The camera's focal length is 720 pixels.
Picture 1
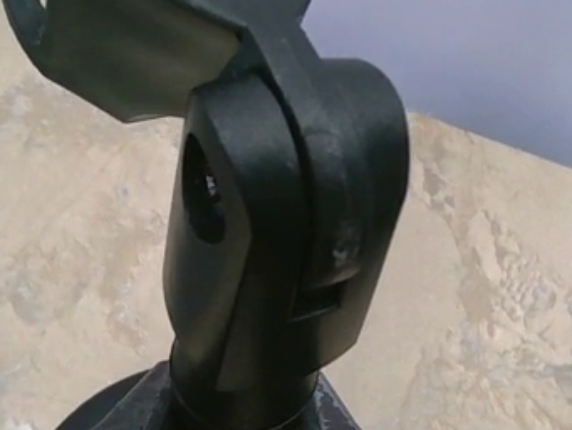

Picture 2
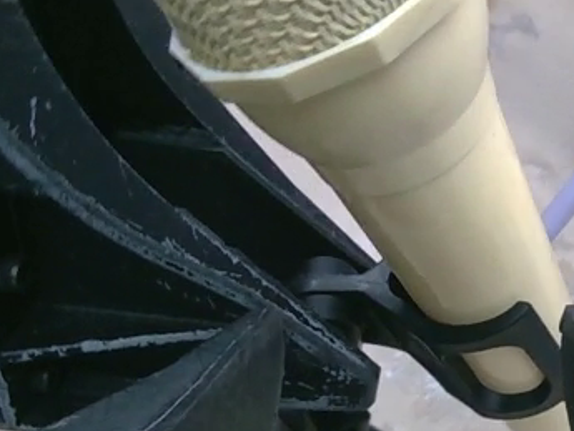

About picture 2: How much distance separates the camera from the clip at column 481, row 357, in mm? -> 161
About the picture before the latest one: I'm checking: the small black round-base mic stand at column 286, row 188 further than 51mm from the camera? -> yes
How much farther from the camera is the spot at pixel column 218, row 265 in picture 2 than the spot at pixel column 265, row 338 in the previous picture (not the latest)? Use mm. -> 74
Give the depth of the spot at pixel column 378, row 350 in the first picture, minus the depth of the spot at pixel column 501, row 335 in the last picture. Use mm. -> 174
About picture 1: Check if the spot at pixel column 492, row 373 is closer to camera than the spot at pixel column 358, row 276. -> no
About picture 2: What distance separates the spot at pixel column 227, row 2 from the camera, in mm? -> 92
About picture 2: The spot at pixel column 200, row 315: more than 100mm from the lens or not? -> yes
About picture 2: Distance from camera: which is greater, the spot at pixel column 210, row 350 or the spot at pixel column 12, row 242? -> spot at pixel column 12, row 242
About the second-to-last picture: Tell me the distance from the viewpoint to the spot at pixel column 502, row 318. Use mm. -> 353
